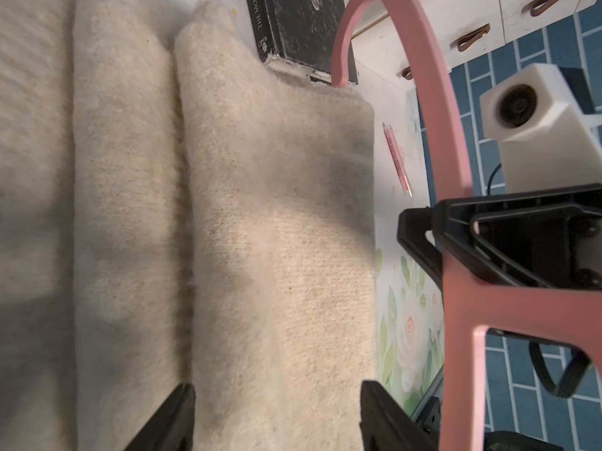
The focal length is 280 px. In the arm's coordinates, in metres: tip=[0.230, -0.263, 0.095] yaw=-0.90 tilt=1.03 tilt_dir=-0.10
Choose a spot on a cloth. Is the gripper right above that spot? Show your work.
Cloth: at (279, 137)
Going straight down, the gripper lands at: (212, 367)
Error right in the picture ≈ 0.038 m
Error up in the picture ≈ 0.110 m
Picture right, in the arm's axes = (cos(yaw), sin(yaw)) = (cos(-0.90), sin(-0.90)) = (0.622, -0.783)
Picture up, in the arm's axes = (-sin(yaw), cos(yaw)) = (0.783, 0.622)
Move = error right * picture right + error up * picture up = 0.038 * (0.622, -0.783) + 0.110 * (0.783, 0.622) = (0.110, 0.039) m
Target = tip + move = (0.230, -0.263) + (0.110, 0.039) = (0.340, -0.224) m
Distance to move = sqrt(0.110^2 + 0.039^2) = 0.117 m
Lined up (within 0.02 m)? 0.117 >= 0.02, so no
